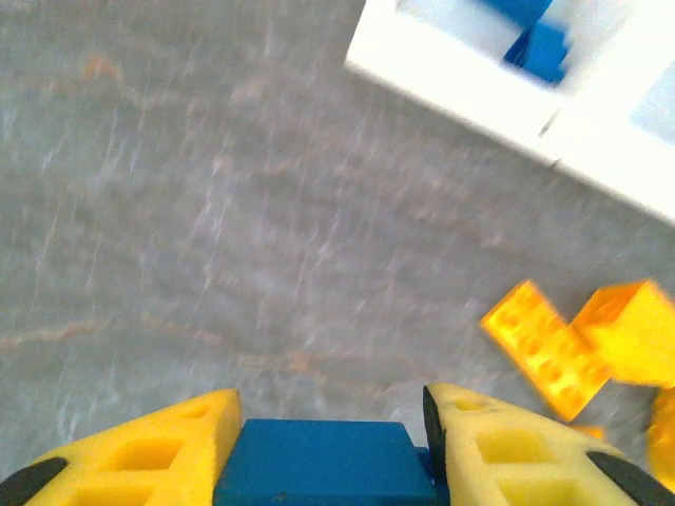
From the point at 566,125, how far is the blue brick near 316,474?
That's roughly 20.0 cm.
Along the camera's depth axis, how much farther is the point at 526,195 than the blue brick near 316,474?
The point at 526,195 is 16.4 cm farther back.
what is distance of the point at 138,339 to the camera
18.8 cm.
What's the distance from my viewpoint to the point at 566,125?
Close to 20.0 cm.
